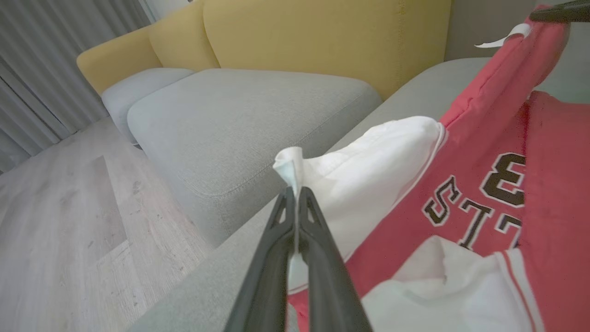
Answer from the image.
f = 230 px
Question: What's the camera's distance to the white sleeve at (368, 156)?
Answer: about 129 millimetres

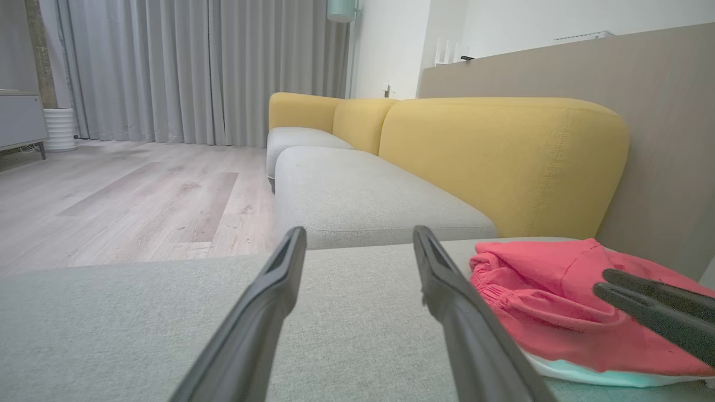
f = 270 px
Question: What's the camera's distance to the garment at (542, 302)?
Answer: about 233 millimetres

